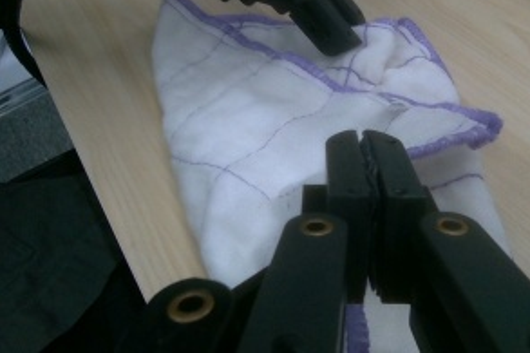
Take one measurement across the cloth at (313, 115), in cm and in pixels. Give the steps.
Real size ~ 16.0 cm
Endpoints: (167, 136), (459, 95)
Apparent size = sqrt((459 - 167)**2 + (136 - 95)**2) = 295 px
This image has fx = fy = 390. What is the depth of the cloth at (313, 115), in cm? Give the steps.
Distance = focal length * real size / apparent size = 390 * 16.0 / 295 = 21.2 cm
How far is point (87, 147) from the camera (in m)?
0.23
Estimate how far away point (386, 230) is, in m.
0.08
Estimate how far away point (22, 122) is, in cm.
105.7
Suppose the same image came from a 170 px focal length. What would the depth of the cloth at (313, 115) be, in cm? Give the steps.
Distance = focal length * real size / apparent size = 170 * 16.0 / 295 = 9.2 cm
